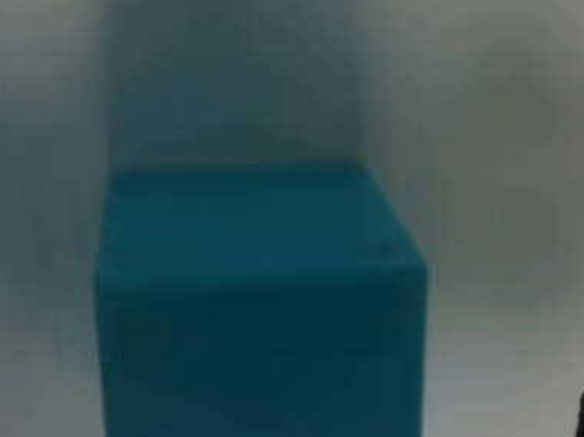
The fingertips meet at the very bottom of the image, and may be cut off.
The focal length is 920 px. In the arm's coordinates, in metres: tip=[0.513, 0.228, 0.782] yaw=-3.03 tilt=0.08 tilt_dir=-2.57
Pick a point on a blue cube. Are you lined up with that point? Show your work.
Blue cube: at (262, 361)
Where the gripper would land: (279, 422)
Gap right in the image ~ -0.002 m
Gap up in the image ~ 0.014 m
Image right, in the arm's axes = (cos(yaw), sin(yaw)) = (cos(-3.03), sin(-3.03)) = (-0.994, -0.111)
Image up, in the arm's axes = (-sin(yaw), cos(yaw)) = (0.111, -0.994)
Move = gap right * image right + gap up * image up = -0.002 * (-0.994, -0.111) + 0.014 * (0.111, -0.994) = (0.004, -0.014) m
Goal = tip + move = (0.513, 0.228) + (0.004, -0.014) = (0.517, 0.214) m
Distance to move = sqrt(0.004**2 + (-0.014)**2) = 0.015 m
Lined up (within 0.02 m)? 0.015 < 0.02, so yes
